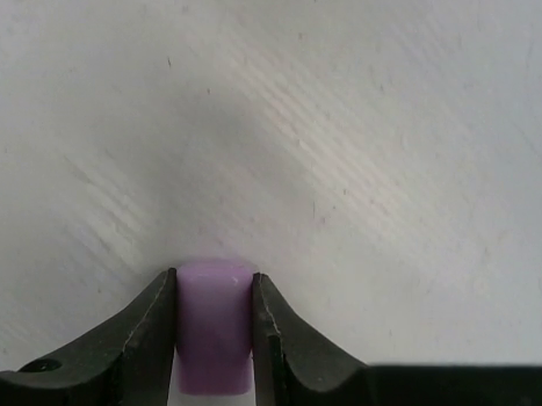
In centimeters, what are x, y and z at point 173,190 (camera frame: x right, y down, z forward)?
(-3.1, -0.4, 14.2)

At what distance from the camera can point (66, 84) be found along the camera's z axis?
0.13 meters

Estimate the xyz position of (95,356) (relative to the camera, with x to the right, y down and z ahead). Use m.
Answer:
(-0.031, 0.027, 0.077)

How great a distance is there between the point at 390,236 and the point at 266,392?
77 millimetres

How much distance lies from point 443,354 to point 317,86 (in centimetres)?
10.3

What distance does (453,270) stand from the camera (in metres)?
0.16

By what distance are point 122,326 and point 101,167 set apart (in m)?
0.06

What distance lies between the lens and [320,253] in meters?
0.15

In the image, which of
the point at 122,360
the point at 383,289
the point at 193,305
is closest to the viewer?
the point at 122,360

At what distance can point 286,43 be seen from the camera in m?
0.14

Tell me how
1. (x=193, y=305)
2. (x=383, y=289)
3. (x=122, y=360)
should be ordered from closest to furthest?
1. (x=122, y=360)
2. (x=193, y=305)
3. (x=383, y=289)

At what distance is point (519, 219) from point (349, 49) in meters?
0.08

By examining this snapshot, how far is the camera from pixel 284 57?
140 mm

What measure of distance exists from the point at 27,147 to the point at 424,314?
0.14 metres

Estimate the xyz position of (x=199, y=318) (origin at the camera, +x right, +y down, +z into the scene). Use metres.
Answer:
(-0.021, 0.034, 0.131)

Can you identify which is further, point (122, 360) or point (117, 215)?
point (117, 215)

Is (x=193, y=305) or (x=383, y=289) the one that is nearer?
(x=193, y=305)

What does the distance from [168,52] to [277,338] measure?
9.0 centimetres

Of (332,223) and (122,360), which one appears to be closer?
(122,360)

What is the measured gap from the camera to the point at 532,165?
0.507 ft

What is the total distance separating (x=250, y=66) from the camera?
0.456ft

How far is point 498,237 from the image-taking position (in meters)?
0.16

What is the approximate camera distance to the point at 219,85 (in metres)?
0.14
